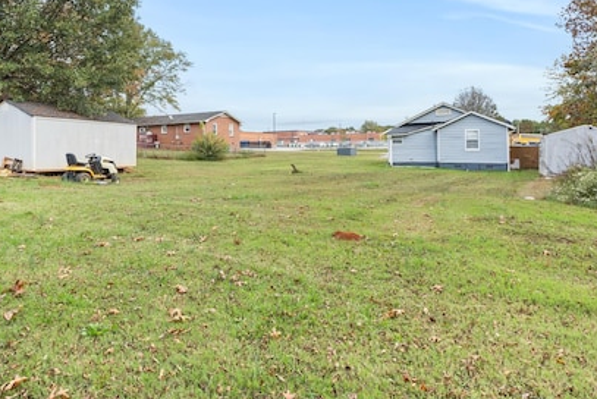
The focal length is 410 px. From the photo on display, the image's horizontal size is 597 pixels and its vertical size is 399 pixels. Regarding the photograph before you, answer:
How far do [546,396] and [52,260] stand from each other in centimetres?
470

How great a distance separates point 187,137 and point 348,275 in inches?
1504

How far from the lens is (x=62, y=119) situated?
14565 mm

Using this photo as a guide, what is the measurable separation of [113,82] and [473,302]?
16877 mm

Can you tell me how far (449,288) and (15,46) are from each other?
17.9 metres

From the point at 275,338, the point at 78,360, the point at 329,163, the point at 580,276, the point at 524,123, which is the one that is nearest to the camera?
the point at 78,360

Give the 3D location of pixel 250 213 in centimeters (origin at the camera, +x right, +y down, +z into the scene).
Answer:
(-96, 24, 789)

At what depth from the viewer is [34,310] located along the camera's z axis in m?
3.36

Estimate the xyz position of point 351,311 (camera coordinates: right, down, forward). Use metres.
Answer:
(0.43, 0.97, 3.88)

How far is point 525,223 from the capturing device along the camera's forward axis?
817 centimetres

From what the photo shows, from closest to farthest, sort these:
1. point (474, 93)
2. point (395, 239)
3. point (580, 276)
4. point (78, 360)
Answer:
point (78, 360)
point (580, 276)
point (395, 239)
point (474, 93)

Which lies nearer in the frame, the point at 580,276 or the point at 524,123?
the point at 580,276

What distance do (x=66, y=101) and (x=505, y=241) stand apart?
659 inches

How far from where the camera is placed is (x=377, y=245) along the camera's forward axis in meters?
6.03

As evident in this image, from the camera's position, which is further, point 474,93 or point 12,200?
point 474,93

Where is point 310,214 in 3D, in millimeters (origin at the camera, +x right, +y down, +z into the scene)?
(167, 262, 8036)

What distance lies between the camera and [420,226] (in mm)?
7457

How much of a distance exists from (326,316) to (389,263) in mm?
1768

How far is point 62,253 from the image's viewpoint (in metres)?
4.86

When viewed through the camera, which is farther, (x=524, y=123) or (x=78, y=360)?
(x=524, y=123)

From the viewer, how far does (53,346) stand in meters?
2.90

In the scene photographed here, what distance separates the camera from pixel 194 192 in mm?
10685

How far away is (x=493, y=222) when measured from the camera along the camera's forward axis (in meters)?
8.19
